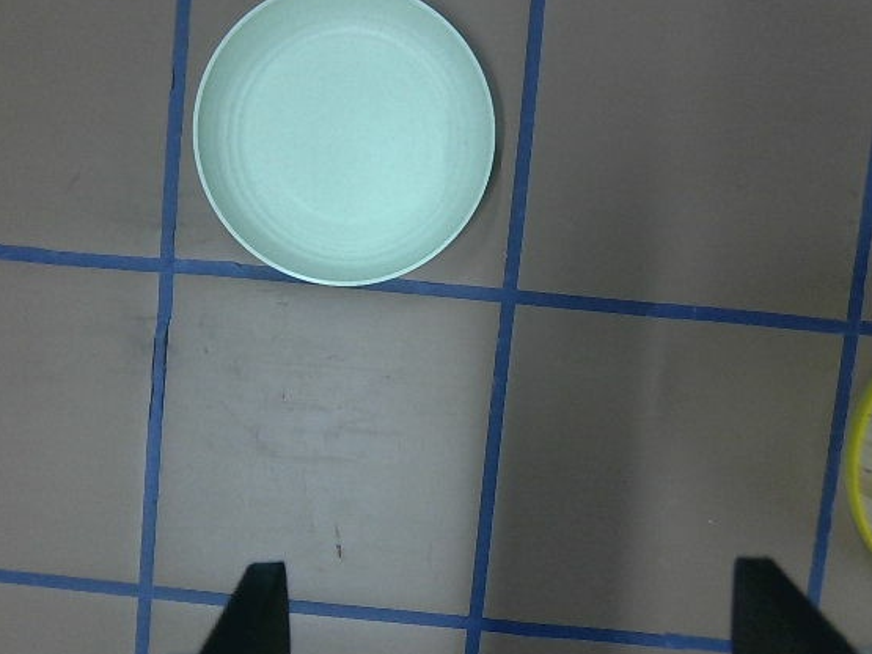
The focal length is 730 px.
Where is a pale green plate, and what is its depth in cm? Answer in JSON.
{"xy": [344, 109], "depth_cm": 50.1}
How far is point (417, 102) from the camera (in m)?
0.499
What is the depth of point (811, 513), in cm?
52.0
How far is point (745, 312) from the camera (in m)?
0.511
